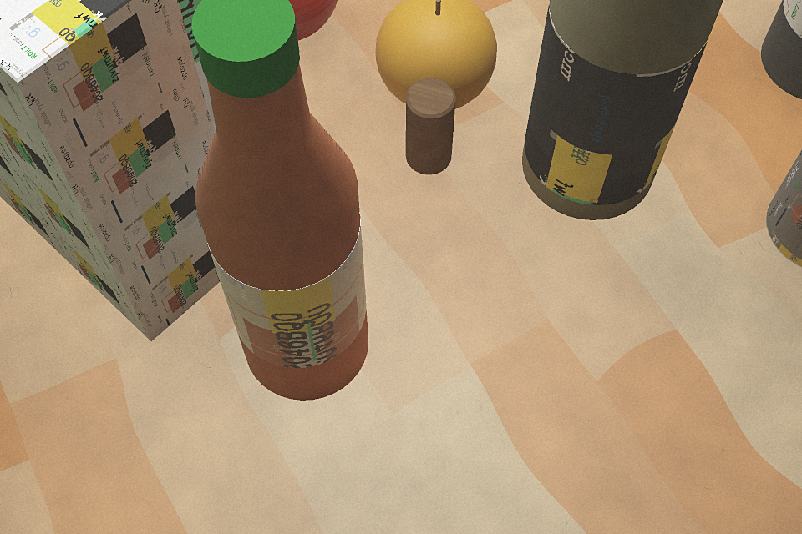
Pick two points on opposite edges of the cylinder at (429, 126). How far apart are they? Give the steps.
Actual span: about 2.3 cm
Opposite edges: (406, 126), (453, 126)
Apparent span = 453 - 406 = 47 px
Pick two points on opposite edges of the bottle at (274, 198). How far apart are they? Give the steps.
Actual span: about 5.8 cm
Opposite edges: (195, 204), (357, 193)
Apparent span = sqrt((357 - 195)^2 + (204 - 193)^2) = 162 px
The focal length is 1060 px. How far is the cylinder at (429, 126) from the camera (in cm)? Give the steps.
Depth = focal length * actual span / apparent span = 1060 * 2.3 / 47 = 51.9 cm
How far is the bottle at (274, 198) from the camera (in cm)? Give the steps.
Depth = focal length * actual span / apparent span = 1060 * 5.8 / 162 = 38.0 cm
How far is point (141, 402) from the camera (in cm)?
49.8
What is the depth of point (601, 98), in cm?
45.7
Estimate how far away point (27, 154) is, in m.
0.408
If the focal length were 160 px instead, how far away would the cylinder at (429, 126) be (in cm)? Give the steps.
Depth = focal length * actual span / apparent span = 160 * 2.3 / 47 = 7.8 cm
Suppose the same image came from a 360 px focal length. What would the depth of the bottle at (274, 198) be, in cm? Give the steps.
Depth = focal length * actual span / apparent span = 360 * 5.8 / 162 = 12.9 cm
